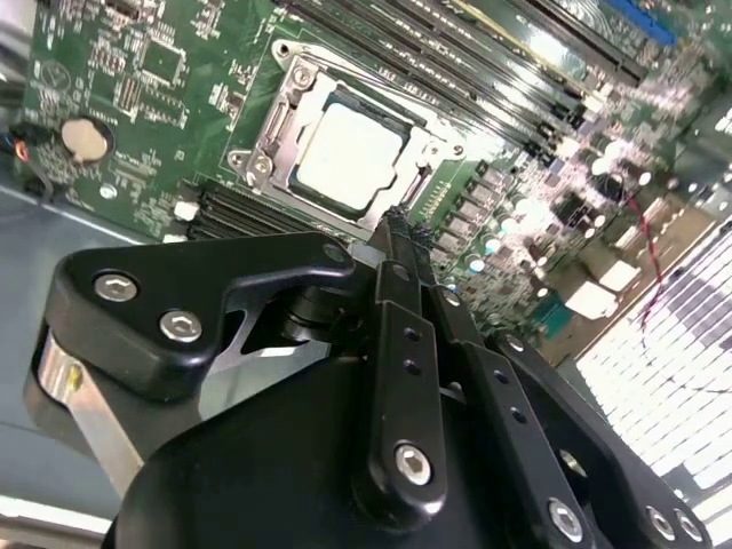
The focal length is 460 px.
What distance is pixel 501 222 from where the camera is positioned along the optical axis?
0.239 m

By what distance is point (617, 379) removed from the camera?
22.8 cm

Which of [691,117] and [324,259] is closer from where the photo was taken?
[324,259]

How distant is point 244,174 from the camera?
0.226 metres

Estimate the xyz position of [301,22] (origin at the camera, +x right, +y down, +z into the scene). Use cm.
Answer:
(-2.7, -10.6, 19.2)

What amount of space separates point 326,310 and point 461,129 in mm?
145

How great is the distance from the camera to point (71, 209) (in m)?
0.231

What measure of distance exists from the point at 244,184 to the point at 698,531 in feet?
0.699

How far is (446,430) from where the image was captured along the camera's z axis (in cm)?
8.2

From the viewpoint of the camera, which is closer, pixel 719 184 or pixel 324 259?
pixel 324 259

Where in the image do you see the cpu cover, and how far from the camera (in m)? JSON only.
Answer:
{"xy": [278, 120], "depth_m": 0.208}

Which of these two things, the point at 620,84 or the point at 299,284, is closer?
the point at 299,284

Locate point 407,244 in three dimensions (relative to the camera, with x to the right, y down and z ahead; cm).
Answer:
(1.4, -0.9, 14.5)

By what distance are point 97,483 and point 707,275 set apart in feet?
0.857

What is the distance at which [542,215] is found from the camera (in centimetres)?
24.5

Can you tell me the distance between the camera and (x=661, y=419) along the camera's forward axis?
199 mm

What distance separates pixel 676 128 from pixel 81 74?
28.2 cm

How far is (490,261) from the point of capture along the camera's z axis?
10.24 inches
